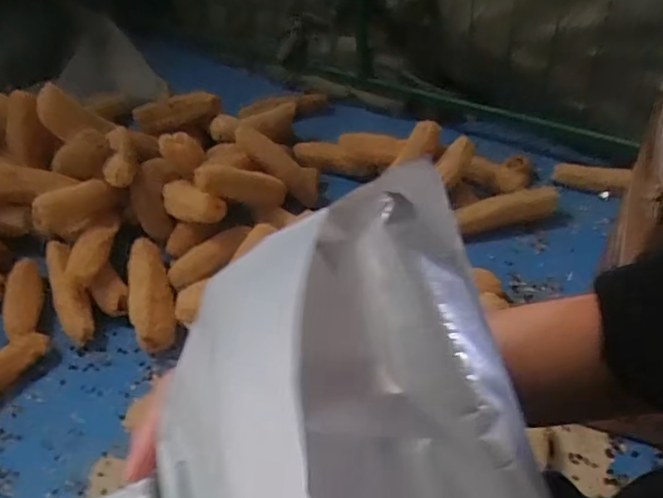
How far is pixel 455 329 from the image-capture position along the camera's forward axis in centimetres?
21.4

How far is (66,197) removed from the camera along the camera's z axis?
1179 mm

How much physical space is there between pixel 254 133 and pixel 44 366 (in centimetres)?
62.8

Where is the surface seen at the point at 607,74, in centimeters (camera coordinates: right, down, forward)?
(60.4, -38.0, 128.5)

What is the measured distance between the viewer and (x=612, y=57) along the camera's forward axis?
123.9 cm

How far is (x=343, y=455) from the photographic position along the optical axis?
20.9 centimetres

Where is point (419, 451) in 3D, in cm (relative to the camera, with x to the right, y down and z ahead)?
(3.1, 7.0, 19.8)

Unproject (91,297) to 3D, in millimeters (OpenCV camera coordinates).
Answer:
(-452, 92, 1081)

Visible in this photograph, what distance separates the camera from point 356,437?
0.209 metres

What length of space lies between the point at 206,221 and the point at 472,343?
3.270ft

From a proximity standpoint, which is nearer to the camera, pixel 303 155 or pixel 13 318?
pixel 13 318

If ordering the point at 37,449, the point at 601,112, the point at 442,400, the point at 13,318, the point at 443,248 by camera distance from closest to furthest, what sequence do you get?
the point at 442,400, the point at 443,248, the point at 37,449, the point at 13,318, the point at 601,112

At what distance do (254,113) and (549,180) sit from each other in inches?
30.05

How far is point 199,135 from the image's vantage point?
5.364 feet

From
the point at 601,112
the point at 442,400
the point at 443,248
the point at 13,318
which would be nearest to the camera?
the point at 442,400

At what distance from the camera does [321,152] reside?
1386 millimetres

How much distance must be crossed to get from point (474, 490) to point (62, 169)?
1265mm

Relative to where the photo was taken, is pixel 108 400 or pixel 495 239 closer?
pixel 108 400

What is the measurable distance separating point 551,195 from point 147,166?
0.906 metres

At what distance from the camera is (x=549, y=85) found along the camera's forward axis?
1345 mm

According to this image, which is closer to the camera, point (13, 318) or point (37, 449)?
point (37, 449)

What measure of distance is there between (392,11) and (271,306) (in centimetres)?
144.0

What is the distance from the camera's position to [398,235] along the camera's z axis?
230 mm
